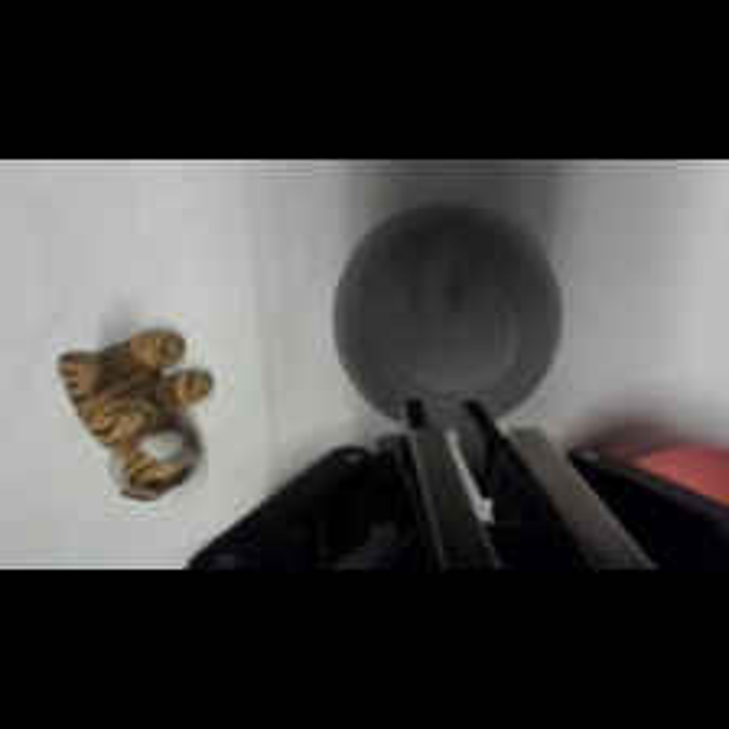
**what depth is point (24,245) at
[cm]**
32

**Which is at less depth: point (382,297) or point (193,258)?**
point (382,297)

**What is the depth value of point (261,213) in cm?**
30

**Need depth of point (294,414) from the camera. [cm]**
34

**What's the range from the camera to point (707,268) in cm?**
29

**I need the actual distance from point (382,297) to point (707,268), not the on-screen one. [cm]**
24

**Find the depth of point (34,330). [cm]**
34

